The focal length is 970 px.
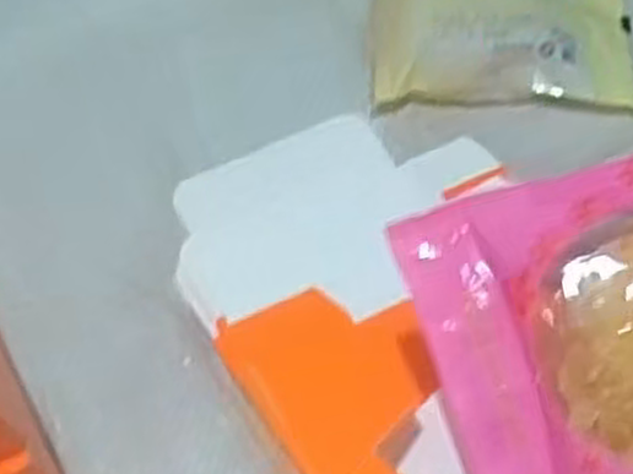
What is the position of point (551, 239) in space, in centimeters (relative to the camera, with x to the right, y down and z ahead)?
(6.6, 0.1, 27.0)

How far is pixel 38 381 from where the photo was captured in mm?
419

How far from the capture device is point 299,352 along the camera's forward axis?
37.3 cm

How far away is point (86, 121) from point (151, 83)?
3.7cm

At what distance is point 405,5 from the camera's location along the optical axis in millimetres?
486

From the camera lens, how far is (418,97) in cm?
46.7

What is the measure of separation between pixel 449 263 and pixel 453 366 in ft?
0.101

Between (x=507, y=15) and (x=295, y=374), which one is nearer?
(x=295, y=374)

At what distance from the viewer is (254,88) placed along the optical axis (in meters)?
0.493

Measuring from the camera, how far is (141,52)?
0.517m

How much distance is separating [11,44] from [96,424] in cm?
21.7

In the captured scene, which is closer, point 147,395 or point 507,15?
point 147,395

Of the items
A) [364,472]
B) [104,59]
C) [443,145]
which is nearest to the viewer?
[364,472]

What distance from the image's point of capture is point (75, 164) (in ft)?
1.569

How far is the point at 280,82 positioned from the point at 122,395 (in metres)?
0.173

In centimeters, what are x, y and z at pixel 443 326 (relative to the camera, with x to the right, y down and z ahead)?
(3.8, 2.6, 28.5)

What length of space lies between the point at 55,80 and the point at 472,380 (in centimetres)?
30.8

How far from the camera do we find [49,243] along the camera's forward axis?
0.453 meters

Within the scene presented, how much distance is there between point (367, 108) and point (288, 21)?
7.2 centimetres

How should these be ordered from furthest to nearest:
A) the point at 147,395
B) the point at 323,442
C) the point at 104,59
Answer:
the point at 104,59 → the point at 147,395 → the point at 323,442

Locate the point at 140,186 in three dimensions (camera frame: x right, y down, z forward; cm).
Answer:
(-8.0, -2.2, 46.9)

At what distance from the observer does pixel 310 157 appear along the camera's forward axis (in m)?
0.458
